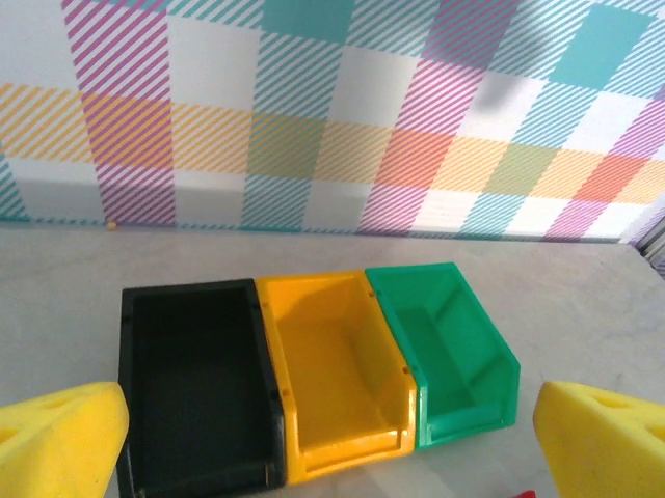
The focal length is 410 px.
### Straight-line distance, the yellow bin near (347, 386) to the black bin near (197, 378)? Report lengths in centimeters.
My estimate is 15.3 cm.

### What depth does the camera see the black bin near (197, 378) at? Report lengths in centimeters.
40.2 cm from the camera.

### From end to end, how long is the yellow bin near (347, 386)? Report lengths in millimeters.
I'd put the yellow bin near (347, 386) at 181 mm.

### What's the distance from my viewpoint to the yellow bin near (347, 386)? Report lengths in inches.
Estimated at 17.0 in.

